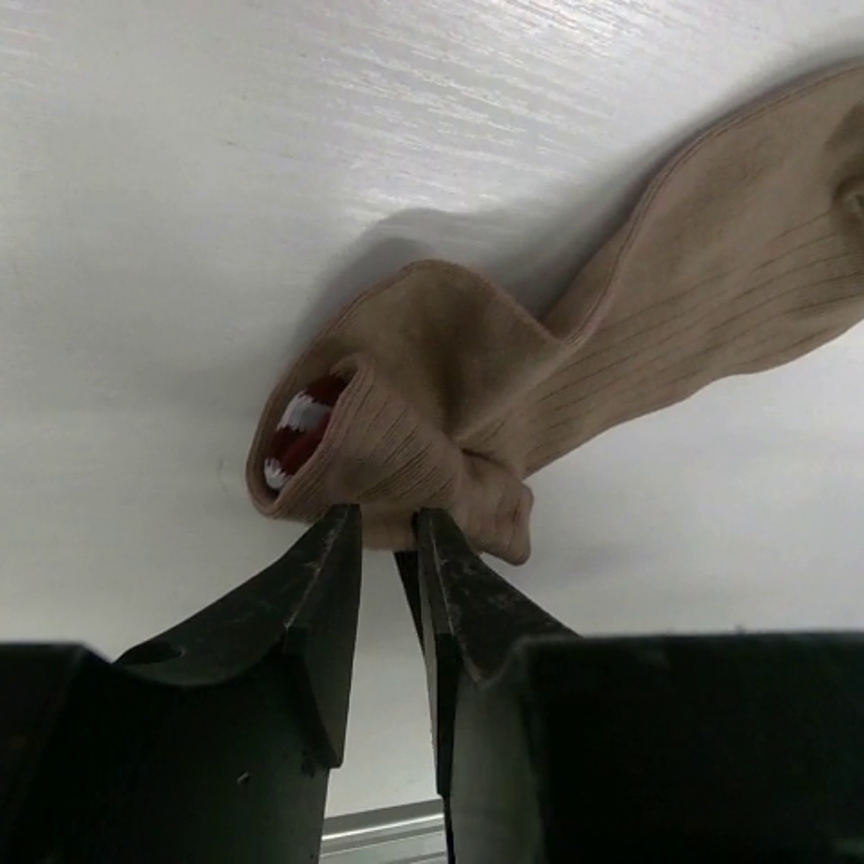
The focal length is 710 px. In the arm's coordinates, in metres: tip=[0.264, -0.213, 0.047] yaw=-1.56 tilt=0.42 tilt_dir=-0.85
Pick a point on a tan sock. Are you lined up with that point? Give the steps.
Tan sock: pixel (792, 216)
Going straight down, the gripper lands at: (371, 483)
Gap right in the picture ~ 0.118 m
Gap up in the picture ~ 0.043 m
Picture right, in the arm's axes = (cos(yaw), sin(yaw)) = (cos(-1.56), sin(-1.56)) = (0.011, -1.000)
Picture up, in the arm's axes = (-sin(yaw), cos(yaw)) = (1.000, 0.011)
Move = gap right * picture right + gap up * picture up = 0.118 * (0.011, -1.000) + 0.043 * (1.000, 0.011) = (0.044, -0.118) m
New position = tip + move = (0.264, -0.213) + (0.044, -0.118) = (0.308, -0.331) m
Distance to move = sqrt(0.044**2 + (-0.118)**2) = 0.126 m
Lined up (within 0.02 m)? 0.126 >= 0.02, so no
